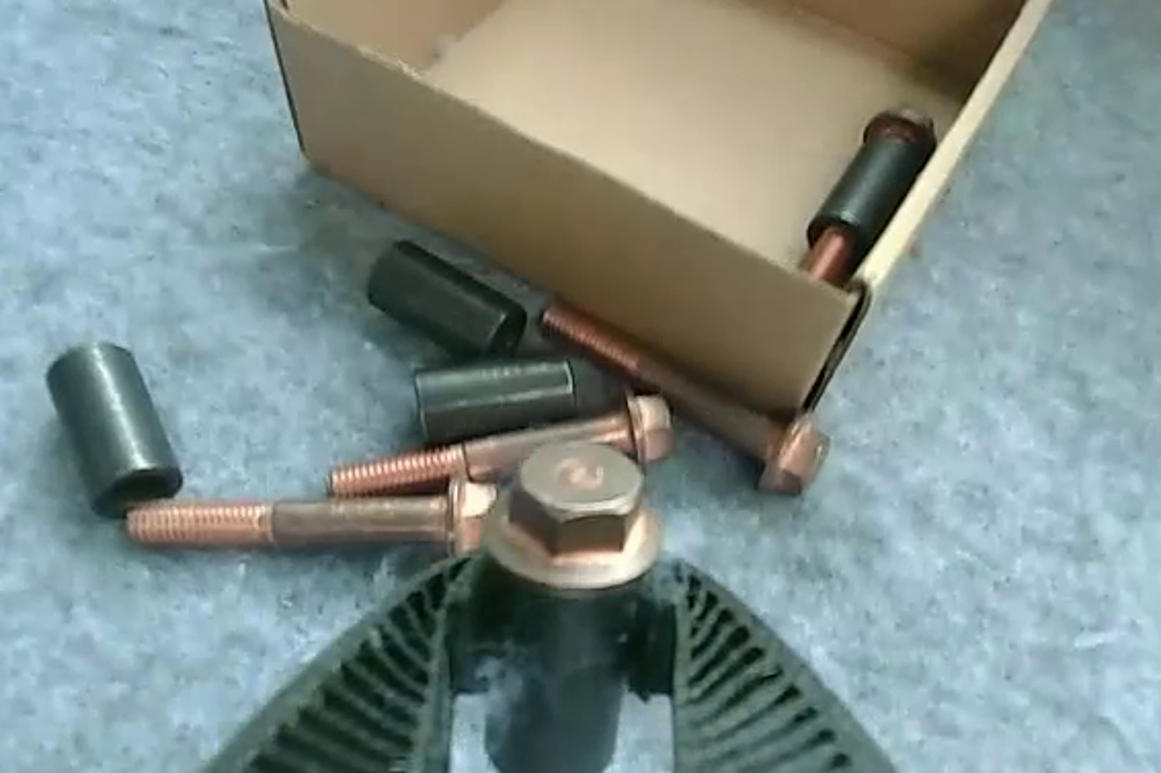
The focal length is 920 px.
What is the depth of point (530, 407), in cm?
20.1
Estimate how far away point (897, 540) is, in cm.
20.6
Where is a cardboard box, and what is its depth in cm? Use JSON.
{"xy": [620, 95], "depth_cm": 27.3}
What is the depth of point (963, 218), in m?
0.263
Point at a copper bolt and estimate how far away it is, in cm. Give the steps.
Location: (638, 429)
Edge pixels: (348, 464), (670, 425)
Size in the image = sqrt((670 - 348)**2 + (464 - 425)**2) = 324 px
Real size ~ 6.9 cm
Distance from the camera = focal length * real size / size in the image = 920 * 6.9 / 324 = 19.6 cm
